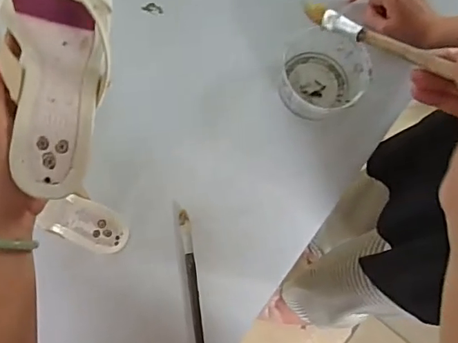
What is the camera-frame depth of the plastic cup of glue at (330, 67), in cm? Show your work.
Edges: (318, 26), (318, 120)
Actual size parallel to the image plane: about 12.7 cm
Size in pixels = 120 - 26 = 94 px
Focal length: about 500 px
Depth = focal length * actual size / size in pixels = 500 * 12.7 / 94 = 67.6 cm
